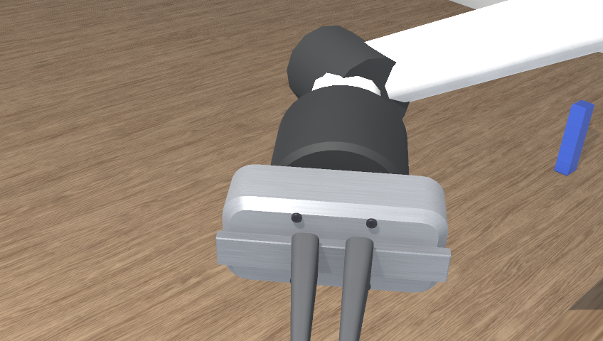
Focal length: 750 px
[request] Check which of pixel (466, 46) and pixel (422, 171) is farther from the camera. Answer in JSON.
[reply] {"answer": "pixel (422, 171)"}
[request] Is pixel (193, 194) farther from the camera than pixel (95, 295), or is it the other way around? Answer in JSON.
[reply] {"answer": "pixel (193, 194)"}
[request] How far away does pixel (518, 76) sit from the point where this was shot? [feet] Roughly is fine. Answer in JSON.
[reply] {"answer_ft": 11}
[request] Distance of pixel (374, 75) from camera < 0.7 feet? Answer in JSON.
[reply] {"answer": false}
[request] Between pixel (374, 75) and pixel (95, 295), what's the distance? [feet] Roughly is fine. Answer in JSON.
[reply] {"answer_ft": 5}
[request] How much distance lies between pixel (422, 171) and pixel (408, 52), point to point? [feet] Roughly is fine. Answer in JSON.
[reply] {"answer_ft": 6}
